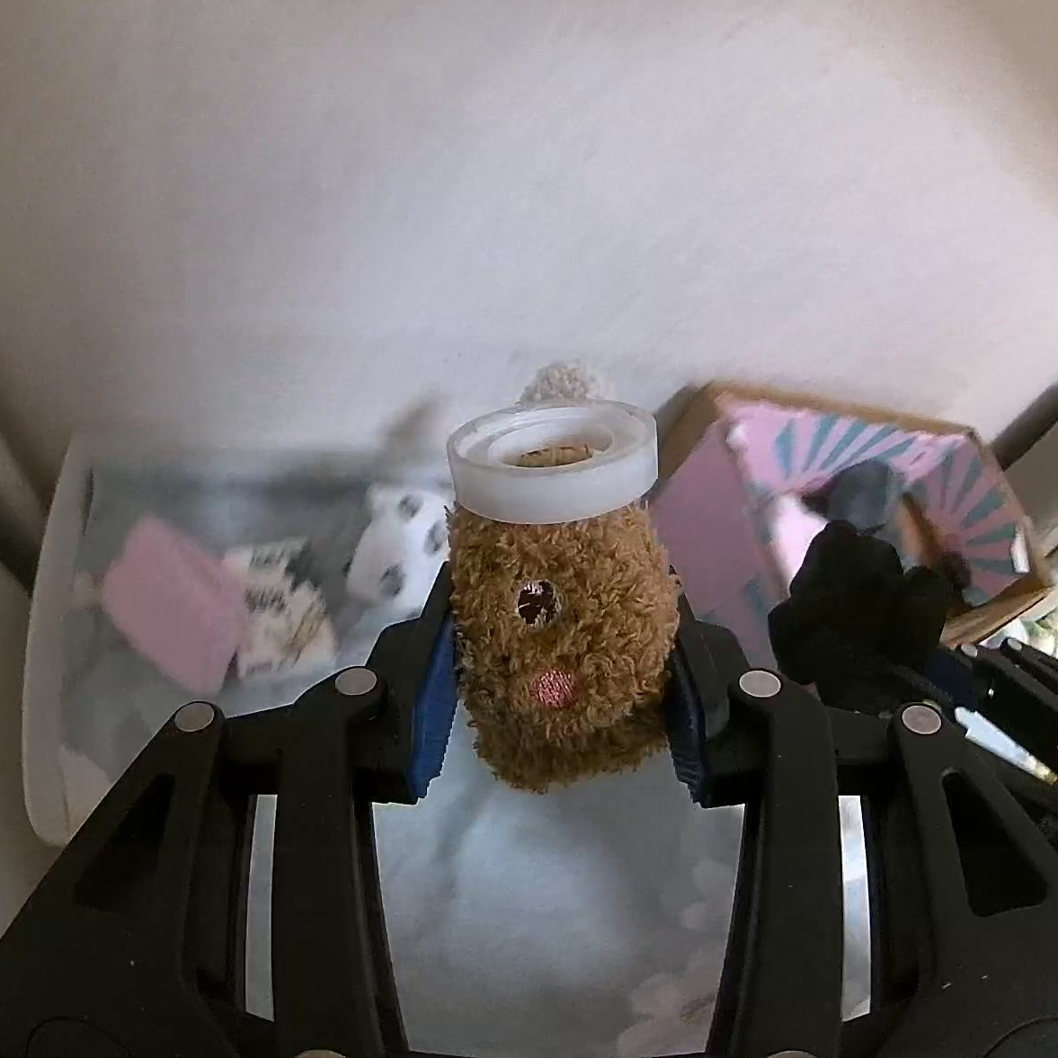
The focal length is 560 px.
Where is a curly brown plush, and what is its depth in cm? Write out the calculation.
Location: (565, 613)
Endpoints: (460, 650), (672, 644)
Apparent size = √((672 − 460)² + (650 − 644)²) = 212 px
Real size ≈ 3.7 cm
Depth = focal length × real size / apparent size = 560 × 3.7 / 212 = 9.8 cm
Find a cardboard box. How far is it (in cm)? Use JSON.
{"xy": [740, 447], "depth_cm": 28.4}
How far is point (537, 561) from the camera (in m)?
0.10
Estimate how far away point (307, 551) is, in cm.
26.9
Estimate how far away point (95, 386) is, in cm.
20.0
